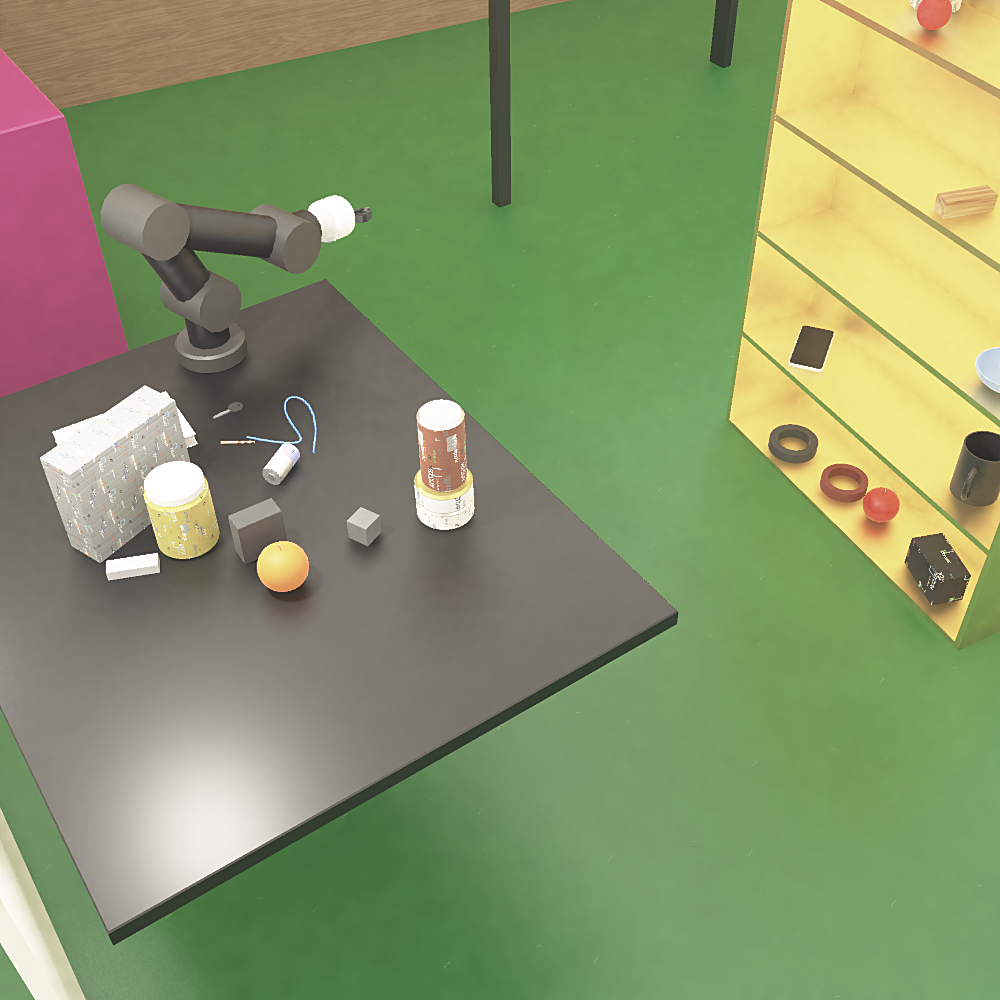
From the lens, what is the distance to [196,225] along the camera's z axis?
1.891m

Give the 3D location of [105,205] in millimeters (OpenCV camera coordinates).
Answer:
(-598, -446, 1845)

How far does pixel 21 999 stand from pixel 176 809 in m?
0.760

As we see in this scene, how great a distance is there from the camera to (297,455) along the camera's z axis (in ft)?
6.163

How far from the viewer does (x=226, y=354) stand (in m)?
2.049

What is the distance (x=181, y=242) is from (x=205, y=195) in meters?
2.046

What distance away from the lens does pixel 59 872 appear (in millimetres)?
2106

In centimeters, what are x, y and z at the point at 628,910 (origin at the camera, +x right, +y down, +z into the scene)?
(21.6, 68.9, 204.2)

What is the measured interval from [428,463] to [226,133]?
2.792 meters

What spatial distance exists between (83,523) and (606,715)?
1.081 meters

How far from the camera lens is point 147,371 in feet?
6.793

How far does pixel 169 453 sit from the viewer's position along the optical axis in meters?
1.773

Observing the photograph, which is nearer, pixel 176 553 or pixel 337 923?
pixel 176 553

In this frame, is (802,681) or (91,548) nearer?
(91,548)

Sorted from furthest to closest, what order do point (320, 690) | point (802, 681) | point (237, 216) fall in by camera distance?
point (802, 681), point (237, 216), point (320, 690)

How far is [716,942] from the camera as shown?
199.9 cm

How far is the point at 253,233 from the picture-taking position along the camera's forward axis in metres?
1.970
